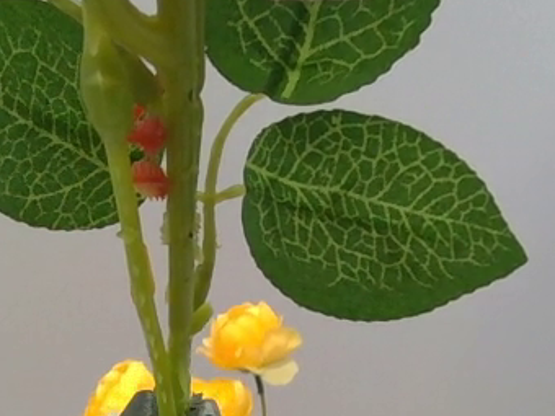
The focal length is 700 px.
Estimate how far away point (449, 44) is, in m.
0.623
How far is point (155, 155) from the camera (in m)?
0.103
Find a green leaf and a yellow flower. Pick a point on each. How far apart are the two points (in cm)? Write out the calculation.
Green leaf: at (377, 234), depth ≈ 9.9 cm
Yellow flower: at (247, 345), depth ≈ 39.0 cm
Offset across the image ≈ 3.5 cm
Depth offset = 39.0 - 9.9 = 29.1 cm
Straight-line distance = √(offset across the image² + depth offset²) = √(3.5² + 29.1²) = 29.3 cm
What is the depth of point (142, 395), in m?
0.145
